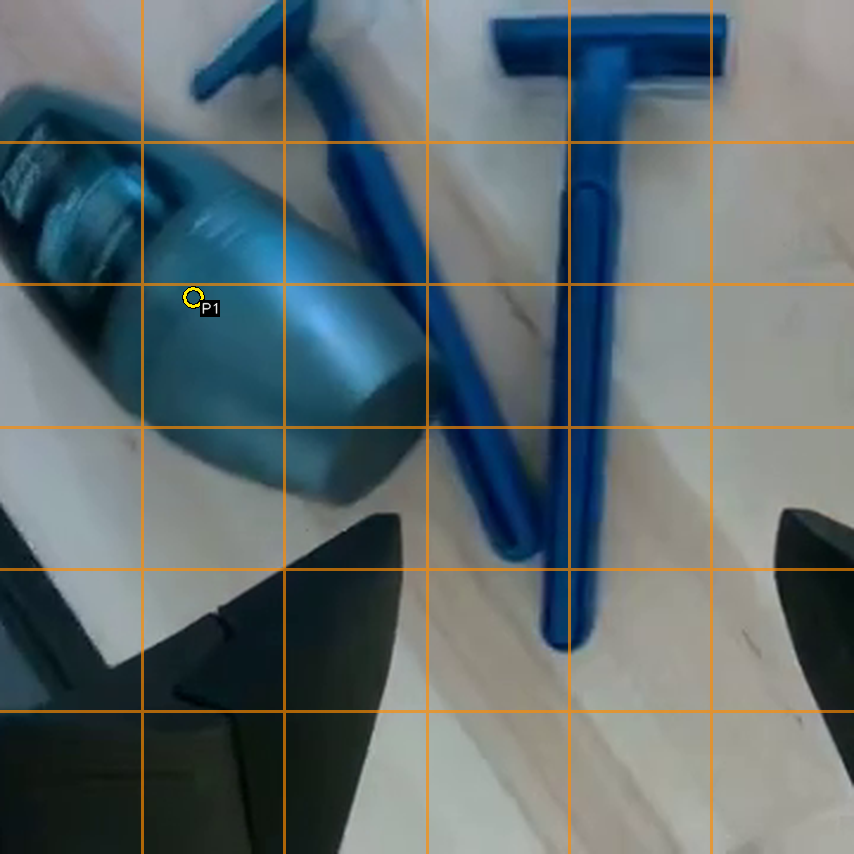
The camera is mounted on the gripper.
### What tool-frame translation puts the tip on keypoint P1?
2.5 in left, then 1.3 in up, then 1.0 in forward.

